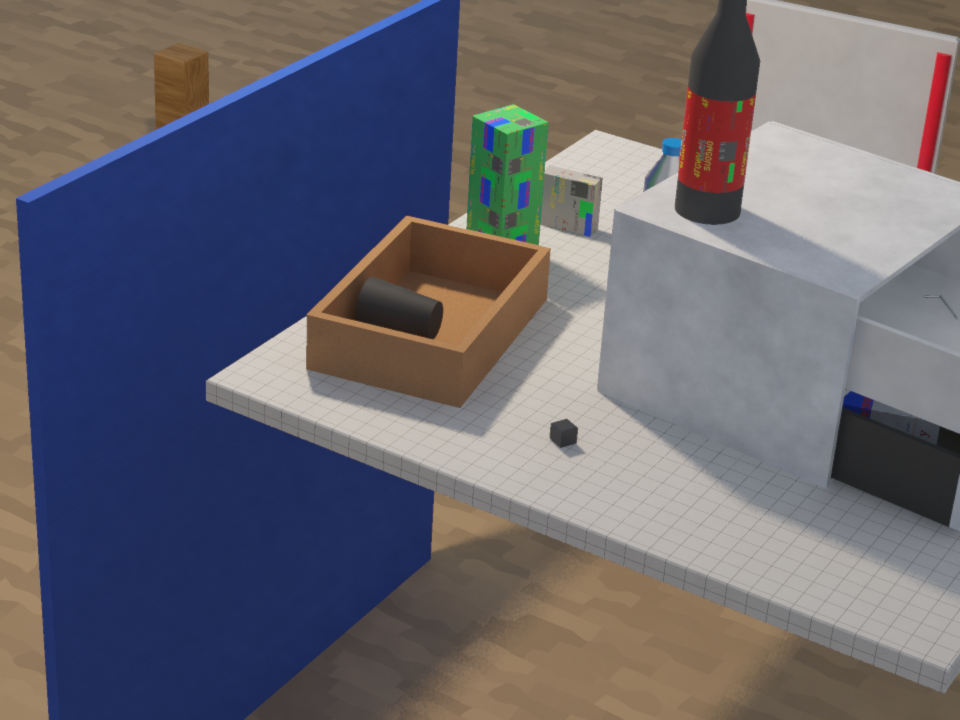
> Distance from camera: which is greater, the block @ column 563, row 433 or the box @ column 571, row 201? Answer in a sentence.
Measured from the camera, the farther of the block @ column 563, row 433 and the box @ column 571, row 201 is the box.
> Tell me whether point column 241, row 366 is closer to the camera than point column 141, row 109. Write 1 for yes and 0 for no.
1
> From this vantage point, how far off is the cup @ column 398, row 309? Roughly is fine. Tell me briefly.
The cup @ column 398, row 309 sits 2.5 m from the camera.
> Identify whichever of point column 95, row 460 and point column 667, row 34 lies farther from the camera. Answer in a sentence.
Comparing point column 667, row 34 and point column 95, row 460, the more distant object is point column 667, row 34.
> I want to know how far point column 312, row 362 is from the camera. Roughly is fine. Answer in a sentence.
Along the camera's viewing axis, point column 312, row 362 is 2.5 m out.
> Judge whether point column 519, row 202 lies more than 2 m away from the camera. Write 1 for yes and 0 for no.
1
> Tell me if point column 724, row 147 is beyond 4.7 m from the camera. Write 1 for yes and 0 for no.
0
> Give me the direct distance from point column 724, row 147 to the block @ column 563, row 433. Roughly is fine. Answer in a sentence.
The vector from point column 724, row 147 to the block @ column 563, row 433 has a length of 0.4 m.
